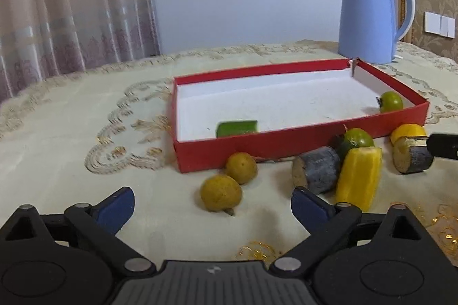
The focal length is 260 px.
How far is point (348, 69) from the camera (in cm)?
40.6
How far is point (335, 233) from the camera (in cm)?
7.2
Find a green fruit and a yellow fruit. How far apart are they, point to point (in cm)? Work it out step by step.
Green fruit: at (390, 100), depth ≈ 26.3 cm
Yellow fruit: at (241, 166), depth ≈ 20.7 cm
Difference in the image plane ≈ 20.9 cm
Depth difference = 26.3 - 20.7 = 5.6 cm
Distance = √(difference in the image plane² + depth difference²) = √(20.9² + 5.6²) = 21.6 cm
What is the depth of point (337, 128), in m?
0.226
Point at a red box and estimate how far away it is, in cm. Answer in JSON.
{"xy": [207, 153], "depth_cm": 22.4}
